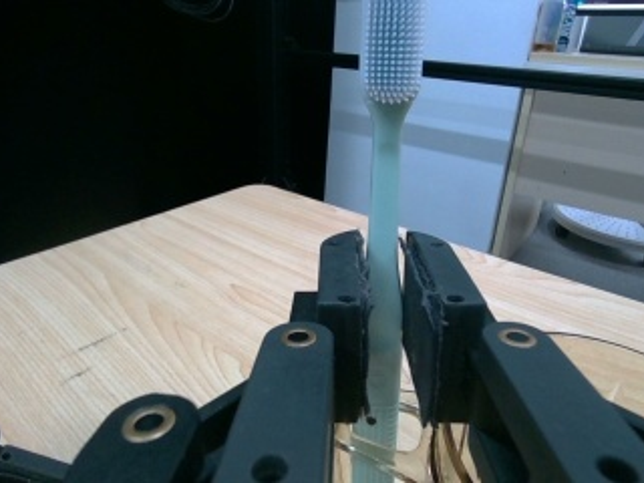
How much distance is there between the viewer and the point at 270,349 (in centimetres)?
6.9

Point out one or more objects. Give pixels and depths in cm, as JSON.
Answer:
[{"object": "cup", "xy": [622, 371], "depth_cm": 11.1}, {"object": "toothbrush", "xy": [385, 202], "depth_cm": 9.6}]

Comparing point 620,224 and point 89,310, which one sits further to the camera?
point 620,224

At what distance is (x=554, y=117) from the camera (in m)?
1.262

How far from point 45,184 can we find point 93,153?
14.9 cm

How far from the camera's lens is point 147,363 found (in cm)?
26.1

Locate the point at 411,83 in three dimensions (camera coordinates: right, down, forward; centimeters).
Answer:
(1.9, -3.3, 9.1)

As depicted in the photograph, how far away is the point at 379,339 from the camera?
0.101 metres

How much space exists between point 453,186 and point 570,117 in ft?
1.343

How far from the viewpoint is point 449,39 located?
126.4 centimetres

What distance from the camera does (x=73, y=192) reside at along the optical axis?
1249mm

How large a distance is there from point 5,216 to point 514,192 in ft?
4.805

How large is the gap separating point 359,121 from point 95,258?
1.369 meters

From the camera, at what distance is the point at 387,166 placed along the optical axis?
9.5cm

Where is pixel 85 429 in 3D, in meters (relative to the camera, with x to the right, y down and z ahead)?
(-0.115, 0.092, 0.219)

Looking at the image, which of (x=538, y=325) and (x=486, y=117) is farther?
(x=486, y=117)

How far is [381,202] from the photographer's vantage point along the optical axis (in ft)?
0.315

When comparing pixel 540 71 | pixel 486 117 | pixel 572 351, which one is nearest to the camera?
pixel 572 351
